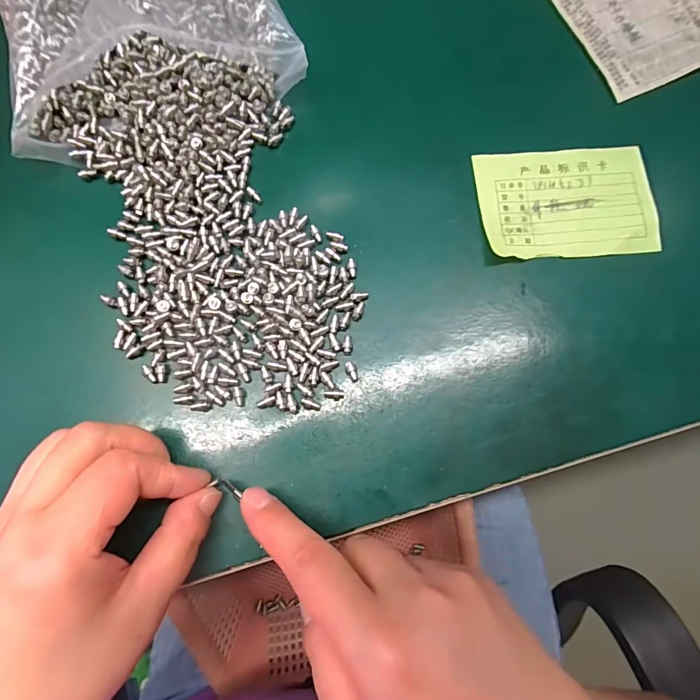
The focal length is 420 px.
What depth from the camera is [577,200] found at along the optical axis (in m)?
0.237

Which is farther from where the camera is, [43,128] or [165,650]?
[165,650]

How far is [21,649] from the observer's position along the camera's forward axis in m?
0.137

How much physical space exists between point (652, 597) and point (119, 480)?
0.408 metres

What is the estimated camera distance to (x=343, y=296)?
22.4 centimetres

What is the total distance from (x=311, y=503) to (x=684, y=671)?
32.3 centimetres

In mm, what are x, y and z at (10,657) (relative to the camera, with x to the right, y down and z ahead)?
(-110, 100, 137)

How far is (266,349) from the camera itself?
0.217 meters

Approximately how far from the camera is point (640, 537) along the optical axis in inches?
48.04

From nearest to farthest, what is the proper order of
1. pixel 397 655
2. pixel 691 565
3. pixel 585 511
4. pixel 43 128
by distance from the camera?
pixel 397 655 → pixel 43 128 → pixel 691 565 → pixel 585 511

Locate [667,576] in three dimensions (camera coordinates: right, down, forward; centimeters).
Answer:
(86.5, 61.8, 114.5)

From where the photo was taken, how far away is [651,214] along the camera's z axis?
233 mm

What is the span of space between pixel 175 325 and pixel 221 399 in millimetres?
47

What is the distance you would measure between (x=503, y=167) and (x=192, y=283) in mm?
186

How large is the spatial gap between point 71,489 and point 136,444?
0.031 m

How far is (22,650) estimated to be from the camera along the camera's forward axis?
0.449 ft

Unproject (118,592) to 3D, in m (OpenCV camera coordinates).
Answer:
(-0.088, 0.092, 0.160)

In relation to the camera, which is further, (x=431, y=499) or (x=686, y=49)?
(x=686, y=49)

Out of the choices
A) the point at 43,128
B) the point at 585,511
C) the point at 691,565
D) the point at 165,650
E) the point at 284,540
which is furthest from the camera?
the point at 585,511

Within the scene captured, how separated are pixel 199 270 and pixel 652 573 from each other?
149.9 cm

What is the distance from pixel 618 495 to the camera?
1.273 m

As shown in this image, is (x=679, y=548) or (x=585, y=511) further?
(x=585, y=511)

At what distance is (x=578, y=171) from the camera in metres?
0.241
